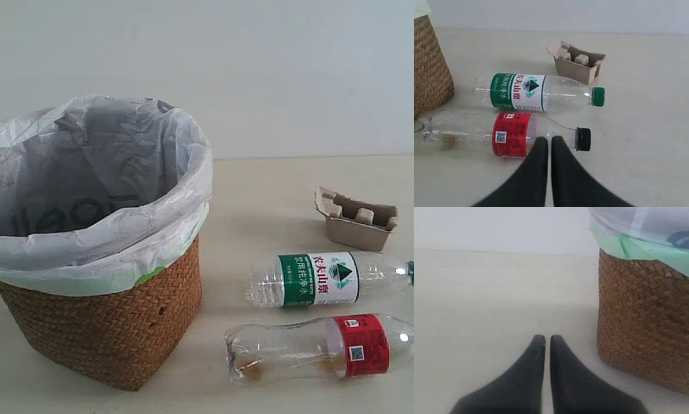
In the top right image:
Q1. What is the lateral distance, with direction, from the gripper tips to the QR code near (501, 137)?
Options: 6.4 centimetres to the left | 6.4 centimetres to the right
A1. 6.4 centimetres to the left

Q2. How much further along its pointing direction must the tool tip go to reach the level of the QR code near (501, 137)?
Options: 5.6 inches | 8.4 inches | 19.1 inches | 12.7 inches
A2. 5.6 inches

